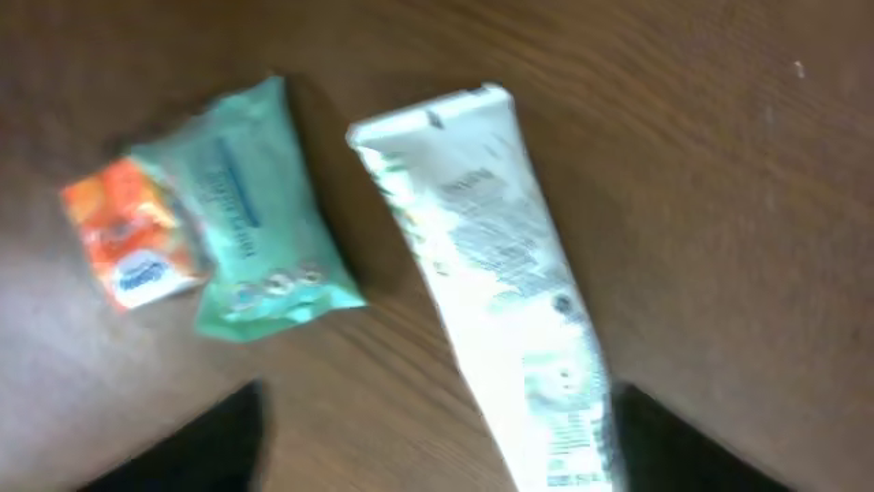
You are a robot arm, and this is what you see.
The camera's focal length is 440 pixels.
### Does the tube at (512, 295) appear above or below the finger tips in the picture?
above

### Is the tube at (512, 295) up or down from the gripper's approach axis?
down

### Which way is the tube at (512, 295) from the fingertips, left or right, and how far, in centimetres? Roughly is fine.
right: 3 cm

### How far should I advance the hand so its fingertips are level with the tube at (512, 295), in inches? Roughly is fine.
4 in

